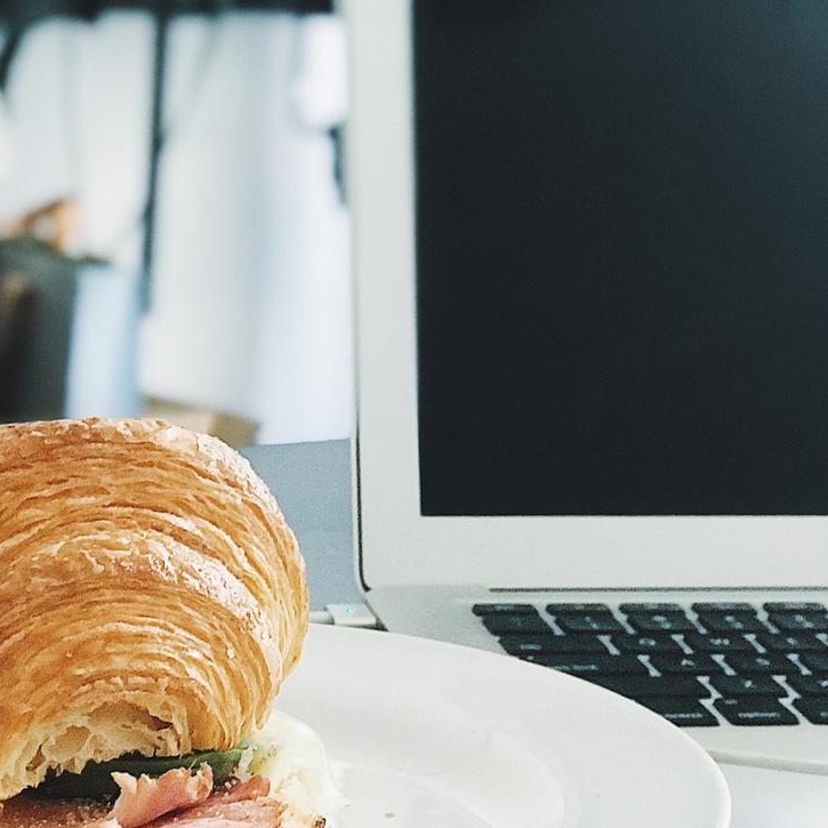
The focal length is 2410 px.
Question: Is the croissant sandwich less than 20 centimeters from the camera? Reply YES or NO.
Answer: NO

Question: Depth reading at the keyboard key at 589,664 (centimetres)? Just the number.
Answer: 58.6

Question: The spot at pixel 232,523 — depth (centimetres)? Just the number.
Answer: 49.4

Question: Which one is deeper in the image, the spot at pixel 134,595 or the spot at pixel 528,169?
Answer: spot at pixel 528,169

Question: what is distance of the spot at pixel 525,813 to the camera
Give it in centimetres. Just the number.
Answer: 49.5

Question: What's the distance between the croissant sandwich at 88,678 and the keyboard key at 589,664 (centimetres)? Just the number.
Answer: 16.9

